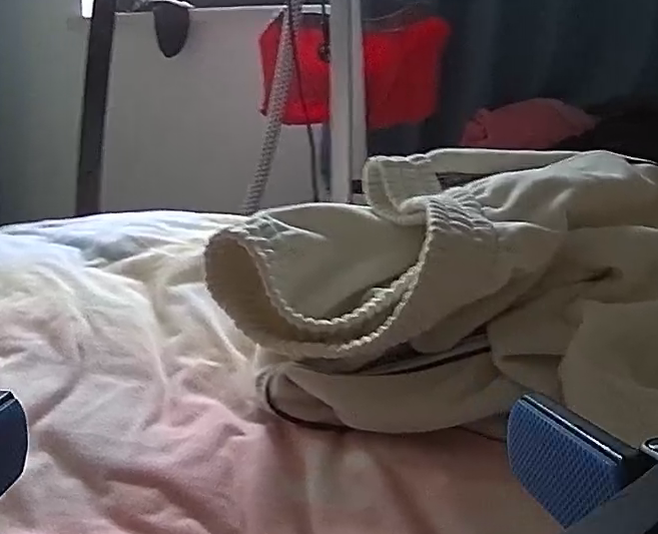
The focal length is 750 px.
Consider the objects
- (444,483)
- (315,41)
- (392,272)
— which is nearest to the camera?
(444,483)

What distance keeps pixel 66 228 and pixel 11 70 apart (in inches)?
53.45

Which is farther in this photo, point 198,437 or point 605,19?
point 605,19

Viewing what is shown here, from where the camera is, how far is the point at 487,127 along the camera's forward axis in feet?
5.159

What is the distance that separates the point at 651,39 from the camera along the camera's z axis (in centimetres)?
167.5

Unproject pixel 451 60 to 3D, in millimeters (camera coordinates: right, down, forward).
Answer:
(298, -490, 1727)

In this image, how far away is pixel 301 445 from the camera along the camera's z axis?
0.428 m

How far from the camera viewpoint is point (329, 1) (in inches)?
49.84

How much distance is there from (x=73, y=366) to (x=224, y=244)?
0.418ft

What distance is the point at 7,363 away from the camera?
0.454 m

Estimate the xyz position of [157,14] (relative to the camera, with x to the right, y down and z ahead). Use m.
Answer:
(-0.436, -0.647, 1.803)

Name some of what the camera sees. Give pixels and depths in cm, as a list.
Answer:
- garment steamer stand [347,65]: 125.0 cm
- crumpled cream garment [504,305]: 44.9 cm
- pink bed sheet [163,425]: 42.3 cm

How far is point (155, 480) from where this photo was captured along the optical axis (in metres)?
0.372

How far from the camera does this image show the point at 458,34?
5.600ft

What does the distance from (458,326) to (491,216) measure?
0.072 metres

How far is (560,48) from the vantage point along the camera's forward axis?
1.716 metres

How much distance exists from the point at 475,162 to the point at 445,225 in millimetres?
144

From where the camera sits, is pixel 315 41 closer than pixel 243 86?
Yes
